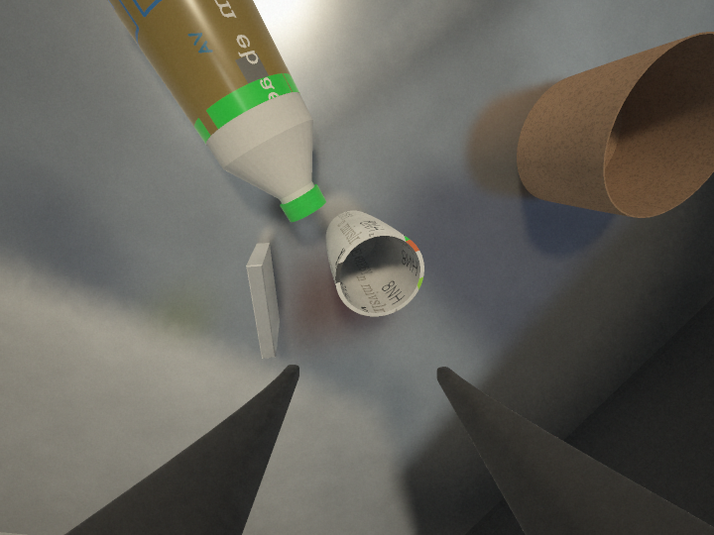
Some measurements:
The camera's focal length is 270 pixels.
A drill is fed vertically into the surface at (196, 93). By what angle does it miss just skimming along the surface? 59°
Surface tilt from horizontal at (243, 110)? 2°
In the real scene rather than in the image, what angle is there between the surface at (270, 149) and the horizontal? 32°
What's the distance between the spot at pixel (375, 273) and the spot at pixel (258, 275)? 89 mm
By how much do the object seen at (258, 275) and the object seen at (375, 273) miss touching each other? 45 mm
